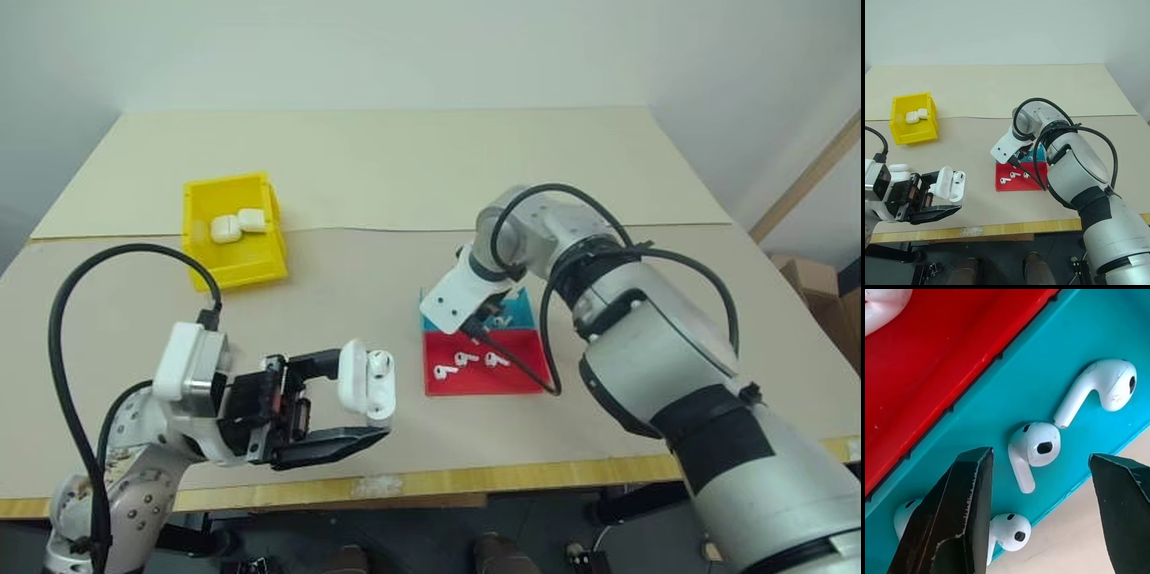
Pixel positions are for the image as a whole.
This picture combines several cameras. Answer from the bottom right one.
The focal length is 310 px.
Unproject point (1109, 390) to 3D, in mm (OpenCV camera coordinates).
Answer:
(33, -13, 99)

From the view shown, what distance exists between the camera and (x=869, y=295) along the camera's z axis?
0.074 meters

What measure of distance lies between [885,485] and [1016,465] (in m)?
0.051

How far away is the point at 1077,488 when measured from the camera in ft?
0.432

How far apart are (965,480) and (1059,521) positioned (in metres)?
0.077

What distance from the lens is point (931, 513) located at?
0.072 m

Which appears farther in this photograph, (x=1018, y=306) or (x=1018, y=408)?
(x=1018, y=408)

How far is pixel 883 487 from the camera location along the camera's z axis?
2.96 inches

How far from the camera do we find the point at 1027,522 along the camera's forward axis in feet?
0.420

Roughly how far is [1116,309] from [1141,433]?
0.051 m

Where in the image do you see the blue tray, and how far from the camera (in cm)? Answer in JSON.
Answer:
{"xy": [1119, 324], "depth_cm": 9.9}

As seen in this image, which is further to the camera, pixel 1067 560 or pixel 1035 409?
pixel 1067 560

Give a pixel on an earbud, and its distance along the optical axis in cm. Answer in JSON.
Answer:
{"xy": [1033, 448], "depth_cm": 10.6}

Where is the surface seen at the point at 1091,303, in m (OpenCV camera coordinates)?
(0.025, -0.039, 0.094)

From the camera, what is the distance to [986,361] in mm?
68

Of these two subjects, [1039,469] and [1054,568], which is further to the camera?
[1054,568]

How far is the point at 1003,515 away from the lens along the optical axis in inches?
5.08

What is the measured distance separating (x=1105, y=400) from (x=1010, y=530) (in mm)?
63

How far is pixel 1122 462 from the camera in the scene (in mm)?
95
